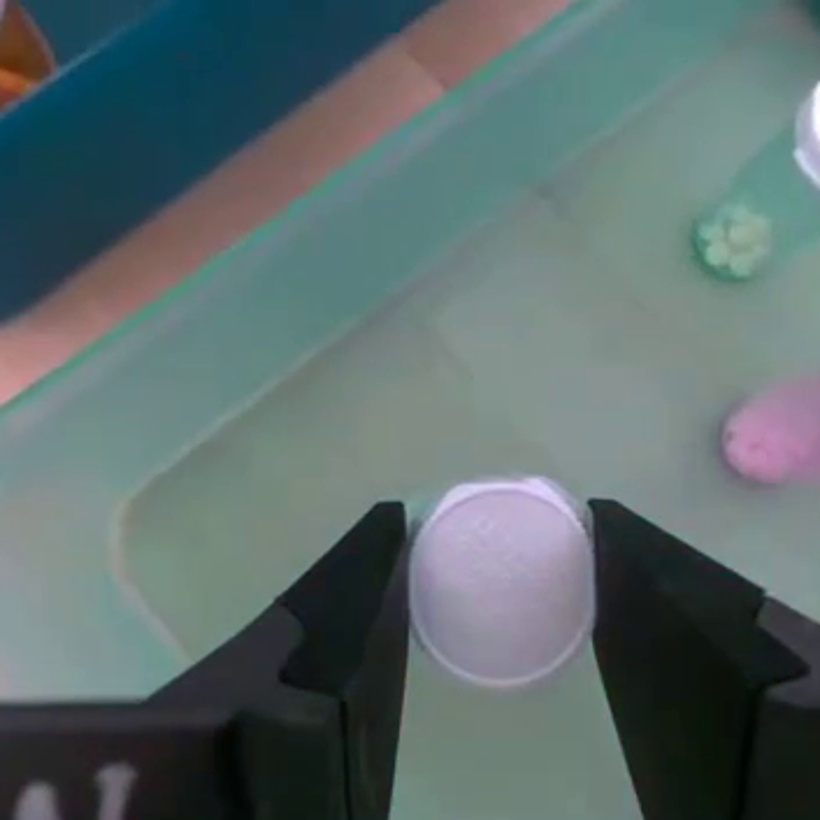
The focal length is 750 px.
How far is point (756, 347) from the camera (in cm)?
18.6
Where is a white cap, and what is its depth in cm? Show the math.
Position in the image: (502, 584)
Edges: (501, 479), (501, 686)
Size in pixels = 686 − 479 = 207 px
Real size ≈ 2.5 cm
Depth = focal length × real size ÷ size in pixels = 750 × 2.5 ÷ 207 = 9.1 cm
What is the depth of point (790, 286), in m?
0.189
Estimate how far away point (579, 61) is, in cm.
19.3
